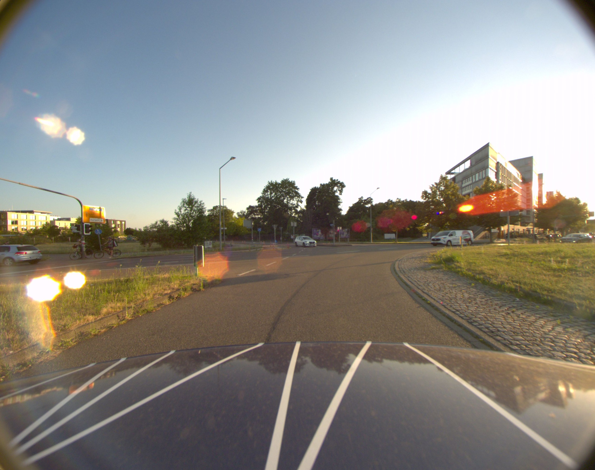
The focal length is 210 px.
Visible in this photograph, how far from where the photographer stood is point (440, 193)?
4142cm

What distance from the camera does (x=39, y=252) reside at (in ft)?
50.7

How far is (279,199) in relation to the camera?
6318 centimetres

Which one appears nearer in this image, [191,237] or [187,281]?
[187,281]

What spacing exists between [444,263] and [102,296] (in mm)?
12157

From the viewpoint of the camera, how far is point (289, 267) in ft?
35.5

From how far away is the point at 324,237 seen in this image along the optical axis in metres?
52.9

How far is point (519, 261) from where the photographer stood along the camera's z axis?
30.8 ft

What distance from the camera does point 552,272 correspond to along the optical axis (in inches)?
260

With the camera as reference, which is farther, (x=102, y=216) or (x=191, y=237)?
(x=191, y=237)

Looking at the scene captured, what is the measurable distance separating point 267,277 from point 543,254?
1411 cm

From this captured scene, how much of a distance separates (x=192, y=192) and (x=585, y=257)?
114 ft

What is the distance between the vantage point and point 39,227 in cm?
7727

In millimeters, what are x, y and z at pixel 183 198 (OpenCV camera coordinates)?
(-16003, -5366, 29174)

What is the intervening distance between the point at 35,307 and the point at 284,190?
70.5m

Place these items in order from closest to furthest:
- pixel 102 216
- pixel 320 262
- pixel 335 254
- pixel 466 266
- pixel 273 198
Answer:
pixel 466 266
pixel 320 262
pixel 335 254
pixel 102 216
pixel 273 198

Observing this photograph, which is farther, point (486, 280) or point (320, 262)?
point (320, 262)

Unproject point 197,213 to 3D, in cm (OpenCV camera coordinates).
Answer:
(-1427, -331, 2952)

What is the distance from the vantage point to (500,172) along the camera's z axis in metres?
70.4

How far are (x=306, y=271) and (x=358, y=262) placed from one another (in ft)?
12.4

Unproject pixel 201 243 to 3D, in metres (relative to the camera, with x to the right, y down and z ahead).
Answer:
(-14.21, 0.88, 30.43)

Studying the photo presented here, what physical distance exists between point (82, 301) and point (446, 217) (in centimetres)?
4727

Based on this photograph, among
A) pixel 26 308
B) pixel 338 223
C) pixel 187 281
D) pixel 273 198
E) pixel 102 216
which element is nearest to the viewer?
pixel 26 308
